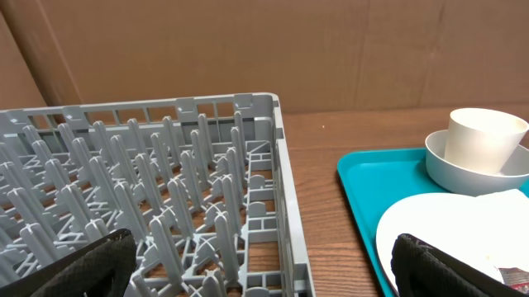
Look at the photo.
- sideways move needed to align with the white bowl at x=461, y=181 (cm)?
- Should be 23.8 centimetres to the right.
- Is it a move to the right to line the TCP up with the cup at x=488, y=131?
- Yes.
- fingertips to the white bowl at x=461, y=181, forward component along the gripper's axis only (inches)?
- 8.0 inches along the approach axis.
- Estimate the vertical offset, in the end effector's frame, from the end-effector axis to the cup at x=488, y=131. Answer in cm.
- Move the gripper 4.4 centimetres down.
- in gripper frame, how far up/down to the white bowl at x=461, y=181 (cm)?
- You'd move 10.4 centimetres down.
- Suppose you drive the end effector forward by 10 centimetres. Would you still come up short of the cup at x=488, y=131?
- Yes.
